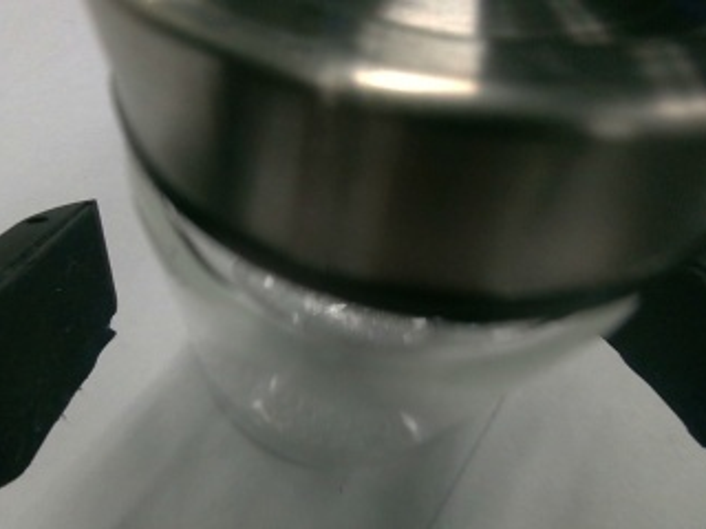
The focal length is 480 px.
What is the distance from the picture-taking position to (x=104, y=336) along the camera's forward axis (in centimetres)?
7.7

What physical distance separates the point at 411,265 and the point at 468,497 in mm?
58

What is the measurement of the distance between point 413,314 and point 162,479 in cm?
7.1

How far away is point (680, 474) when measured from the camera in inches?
5.07

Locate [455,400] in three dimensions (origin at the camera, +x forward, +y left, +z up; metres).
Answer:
(0.114, -0.024, -0.032)

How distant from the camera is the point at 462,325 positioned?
11.8 cm

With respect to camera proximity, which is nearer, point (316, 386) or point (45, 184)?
point (316, 386)

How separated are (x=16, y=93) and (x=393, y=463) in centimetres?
17.5

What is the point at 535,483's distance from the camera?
4.80 inches

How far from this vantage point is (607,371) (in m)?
0.14

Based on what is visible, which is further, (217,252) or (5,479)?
(217,252)

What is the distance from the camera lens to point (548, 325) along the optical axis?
0.13m

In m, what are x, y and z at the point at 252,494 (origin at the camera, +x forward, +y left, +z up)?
(0.111, 0.024, -0.054)

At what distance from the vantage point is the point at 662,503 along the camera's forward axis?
12.4 centimetres

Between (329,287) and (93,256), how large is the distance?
0.184ft

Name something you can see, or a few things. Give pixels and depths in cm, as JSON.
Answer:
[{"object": "jar", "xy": [340, 373], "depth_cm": 10.4}]

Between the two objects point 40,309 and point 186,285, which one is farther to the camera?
point 186,285

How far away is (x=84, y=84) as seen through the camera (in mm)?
168
